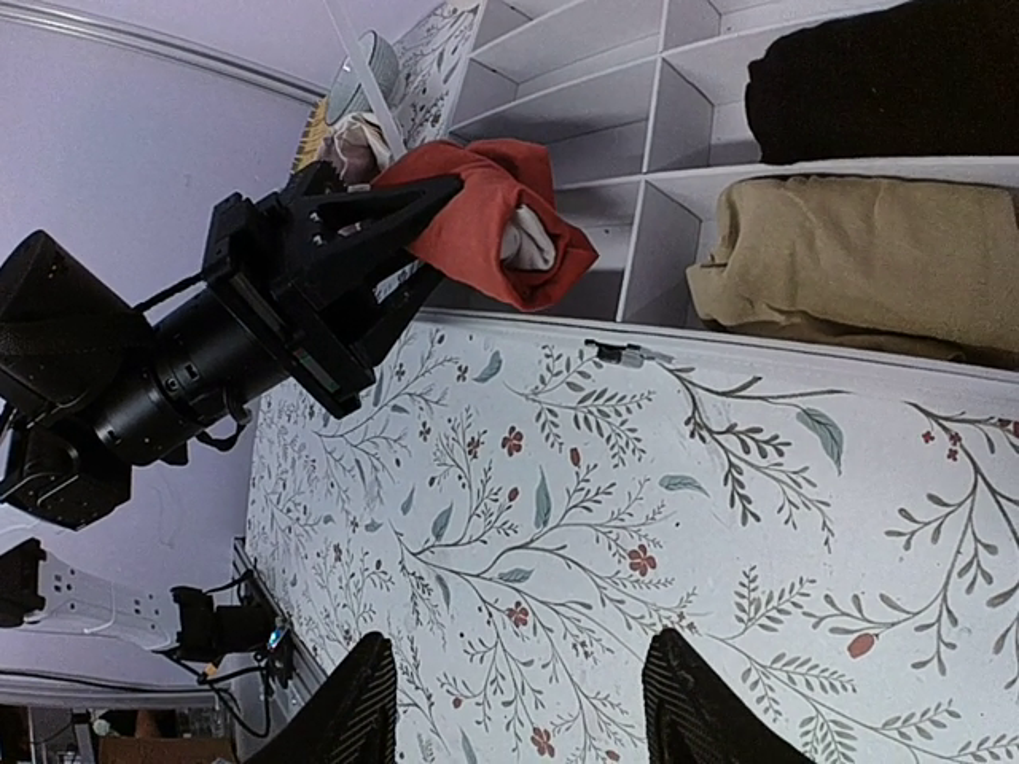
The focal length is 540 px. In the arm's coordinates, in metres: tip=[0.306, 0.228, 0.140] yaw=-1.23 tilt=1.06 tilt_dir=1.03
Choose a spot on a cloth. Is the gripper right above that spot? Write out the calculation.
Cloth: at (876, 263)
Where the gripper would land: (781, 581)
Gap right in the image ≈ 0.063 m
Gap up in the image ≈ 0.086 m
Image right, in the arm's axes = (cos(yaw), sin(yaw)) = (cos(-1.23), sin(-1.23)) = (0.334, -0.942)
Image up, in the arm's axes = (-sin(yaw), cos(yaw)) = (0.942, 0.334)
Move = gap right · image right + gap up · image up = 0.063 · (0.334, -0.942) + 0.086 · (0.942, 0.334) = (0.102, -0.031) m
Target = tip + move = (0.306, 0.228) + (0.102, -0.031) = (0.408, 0.197) m
Length of the move = √(0.102² + (-0.031)²) = 0.107 m
Lined up (within 0.02 m)? 0.107 ≥ 0.02, so no
